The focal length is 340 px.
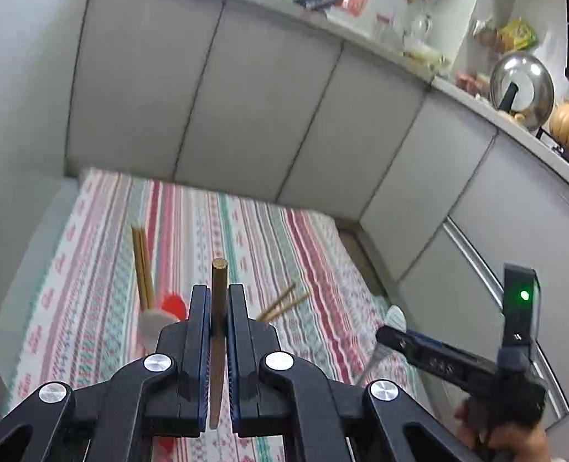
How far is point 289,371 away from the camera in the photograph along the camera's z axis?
0.076 metres

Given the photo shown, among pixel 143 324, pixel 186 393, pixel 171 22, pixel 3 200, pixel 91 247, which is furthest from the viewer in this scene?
pixel 171 22

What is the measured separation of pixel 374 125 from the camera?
1.194m

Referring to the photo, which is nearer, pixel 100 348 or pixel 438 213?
pixel 100 348

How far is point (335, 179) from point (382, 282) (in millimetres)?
440

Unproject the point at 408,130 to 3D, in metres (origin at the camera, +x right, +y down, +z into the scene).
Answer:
(0.501, -0.379, 1.241)

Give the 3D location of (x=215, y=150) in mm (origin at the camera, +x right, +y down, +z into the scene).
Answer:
(-230, -272, 1110)

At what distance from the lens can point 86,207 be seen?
53.9 cm

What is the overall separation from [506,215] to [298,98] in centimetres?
74.6

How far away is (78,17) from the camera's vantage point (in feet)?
2.186

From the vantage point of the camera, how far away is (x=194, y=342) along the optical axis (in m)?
0.088

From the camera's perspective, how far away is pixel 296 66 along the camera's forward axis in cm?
98.5

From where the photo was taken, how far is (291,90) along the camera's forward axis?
1036 mm

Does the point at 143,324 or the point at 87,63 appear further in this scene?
the point at 87,63

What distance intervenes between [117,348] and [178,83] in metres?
0.828

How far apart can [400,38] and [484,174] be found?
905mm

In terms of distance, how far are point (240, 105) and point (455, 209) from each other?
77.1 cm

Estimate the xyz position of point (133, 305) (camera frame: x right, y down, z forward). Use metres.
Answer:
(-0.211, 0.109, 0.441)

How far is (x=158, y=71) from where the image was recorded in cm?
88.8

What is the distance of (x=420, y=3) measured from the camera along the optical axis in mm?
1390

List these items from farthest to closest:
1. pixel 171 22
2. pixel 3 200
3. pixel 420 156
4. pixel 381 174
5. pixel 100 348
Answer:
1. pixel 381 174
2. pixel 420 156
3. pixel 171 22
4. pixel 3 200
5. pixel 100 348

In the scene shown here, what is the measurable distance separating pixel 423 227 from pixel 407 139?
36.2 centimetres

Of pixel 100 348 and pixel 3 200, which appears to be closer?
pixel 100 348
